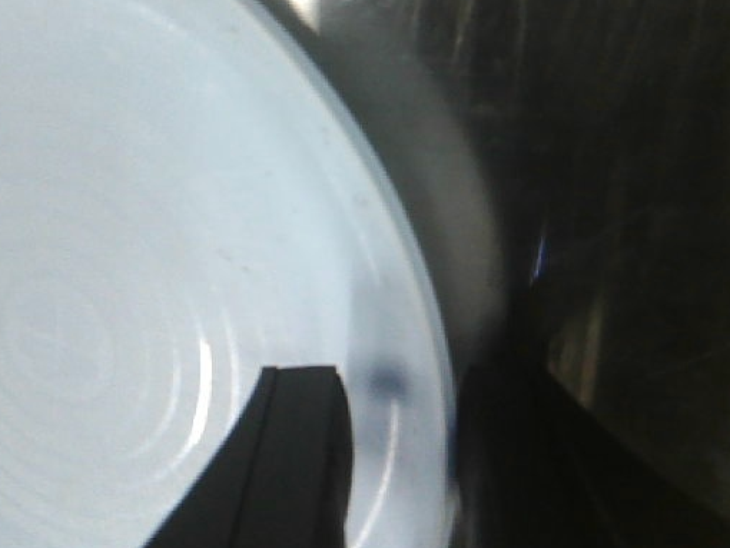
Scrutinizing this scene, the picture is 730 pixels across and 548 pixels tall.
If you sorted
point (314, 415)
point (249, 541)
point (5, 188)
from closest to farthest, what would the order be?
point (249, 541), point (314, 415), point (5, 188)

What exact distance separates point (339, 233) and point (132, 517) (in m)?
0.081

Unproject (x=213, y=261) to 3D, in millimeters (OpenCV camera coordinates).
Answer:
(-28, -3, 134)

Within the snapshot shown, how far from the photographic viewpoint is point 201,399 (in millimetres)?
144

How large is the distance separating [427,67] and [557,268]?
4.0 cm

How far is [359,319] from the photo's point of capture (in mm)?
128

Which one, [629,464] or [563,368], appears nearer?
[629,464]

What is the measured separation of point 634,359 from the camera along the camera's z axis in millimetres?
118

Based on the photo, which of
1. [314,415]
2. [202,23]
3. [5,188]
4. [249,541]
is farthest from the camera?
[5,188]

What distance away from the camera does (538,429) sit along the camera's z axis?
9.2cm

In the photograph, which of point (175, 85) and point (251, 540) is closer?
point (251, 540)

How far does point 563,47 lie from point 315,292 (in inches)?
2.34

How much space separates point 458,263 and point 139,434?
0.252 ft

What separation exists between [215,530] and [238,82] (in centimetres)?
7.6

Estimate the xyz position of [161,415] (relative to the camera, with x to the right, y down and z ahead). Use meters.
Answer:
(-0.041, 0.029, 0.149)

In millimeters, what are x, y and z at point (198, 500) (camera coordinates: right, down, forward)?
(-18, 24, 80)

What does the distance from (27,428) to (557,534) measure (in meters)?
0.128

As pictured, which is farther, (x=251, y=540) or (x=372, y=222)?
(x=372, y=222)

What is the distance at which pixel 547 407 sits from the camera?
0.096m

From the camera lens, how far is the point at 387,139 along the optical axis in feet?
0.403

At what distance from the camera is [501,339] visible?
0.126m

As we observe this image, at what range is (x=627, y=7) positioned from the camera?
10.3 centimetres

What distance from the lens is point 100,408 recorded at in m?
0.154
